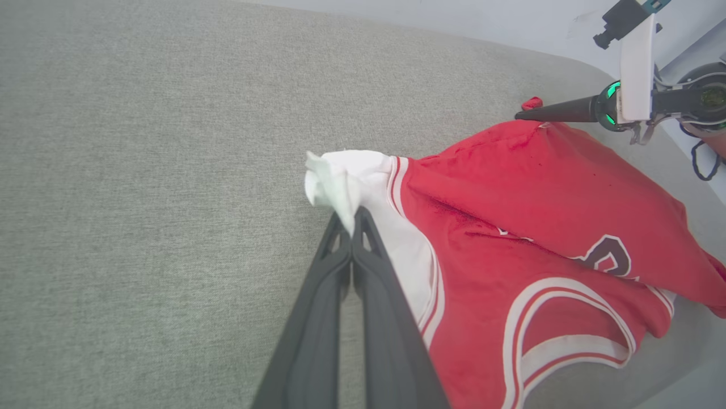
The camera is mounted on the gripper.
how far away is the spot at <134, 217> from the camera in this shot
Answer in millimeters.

175

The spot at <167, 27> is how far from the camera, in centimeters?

27.9

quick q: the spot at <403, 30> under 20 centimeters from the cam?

nope

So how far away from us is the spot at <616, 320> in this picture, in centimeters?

22.6

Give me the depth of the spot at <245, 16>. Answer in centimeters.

32.1

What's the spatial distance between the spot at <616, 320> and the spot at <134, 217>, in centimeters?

37.9

